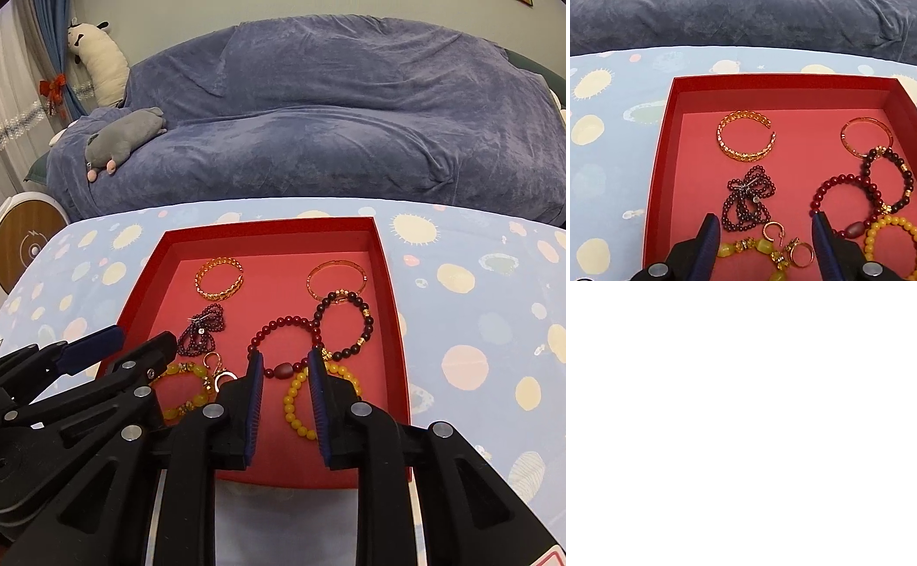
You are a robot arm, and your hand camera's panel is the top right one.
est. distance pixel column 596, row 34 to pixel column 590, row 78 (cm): 52
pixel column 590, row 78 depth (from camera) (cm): 34
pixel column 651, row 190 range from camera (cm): 17
